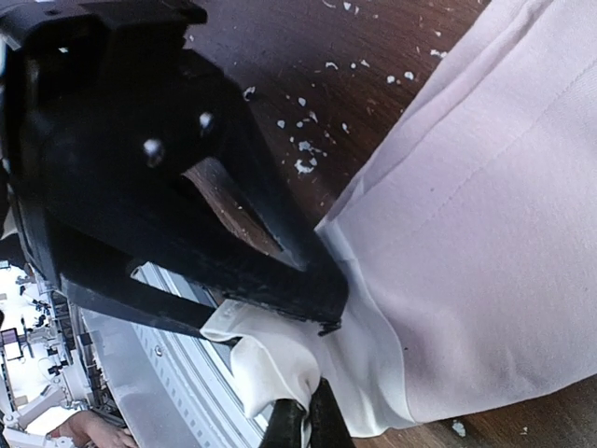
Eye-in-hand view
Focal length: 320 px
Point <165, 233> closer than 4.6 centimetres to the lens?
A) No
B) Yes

A)

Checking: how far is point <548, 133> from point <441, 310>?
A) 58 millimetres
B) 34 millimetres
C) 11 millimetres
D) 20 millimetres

A)

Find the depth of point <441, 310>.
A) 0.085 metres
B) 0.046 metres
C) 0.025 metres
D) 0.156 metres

A)

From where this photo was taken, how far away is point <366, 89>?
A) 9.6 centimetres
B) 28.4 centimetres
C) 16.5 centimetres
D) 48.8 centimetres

A)

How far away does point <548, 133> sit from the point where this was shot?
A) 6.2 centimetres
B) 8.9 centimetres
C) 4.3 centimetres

A)

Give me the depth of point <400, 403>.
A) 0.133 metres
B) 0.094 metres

B)

